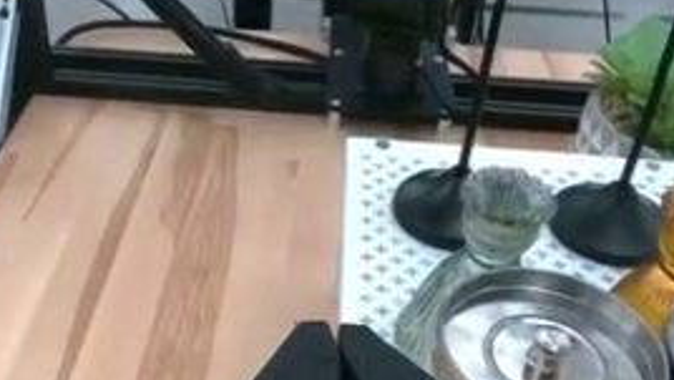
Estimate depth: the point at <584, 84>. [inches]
34.8 inches
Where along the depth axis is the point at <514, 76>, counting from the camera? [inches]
35.9 inches
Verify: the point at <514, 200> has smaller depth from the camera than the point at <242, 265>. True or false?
true
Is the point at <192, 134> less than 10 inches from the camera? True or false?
false
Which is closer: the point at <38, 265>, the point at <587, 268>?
the point at <587, 268>
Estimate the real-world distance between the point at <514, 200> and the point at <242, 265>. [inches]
13.0 inches
